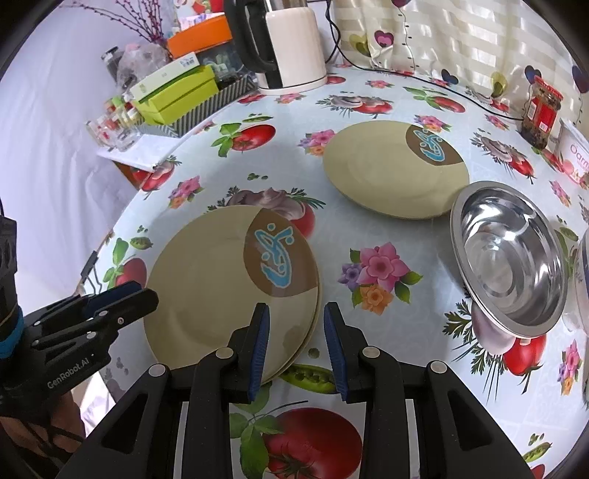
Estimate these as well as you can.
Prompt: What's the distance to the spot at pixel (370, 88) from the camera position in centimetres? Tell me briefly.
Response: Somewhere near 32.4 centimetres.

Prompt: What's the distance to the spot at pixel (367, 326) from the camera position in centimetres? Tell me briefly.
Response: Somewhere near 14.2 centimetres.

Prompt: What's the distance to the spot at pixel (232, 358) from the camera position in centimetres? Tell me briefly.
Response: Somewhere near 7.3 centimetres.

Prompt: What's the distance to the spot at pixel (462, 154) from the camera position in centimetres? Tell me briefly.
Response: Somewhere near 20.1 centimetres.

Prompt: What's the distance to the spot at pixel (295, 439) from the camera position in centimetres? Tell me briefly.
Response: Somewhere near 11.2 centimetres.

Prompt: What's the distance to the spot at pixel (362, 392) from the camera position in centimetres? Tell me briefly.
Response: Somewhere near 6.3 centimetres.

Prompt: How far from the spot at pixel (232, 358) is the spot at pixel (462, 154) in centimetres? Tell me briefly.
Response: They're about 30.4 centimetres apart.

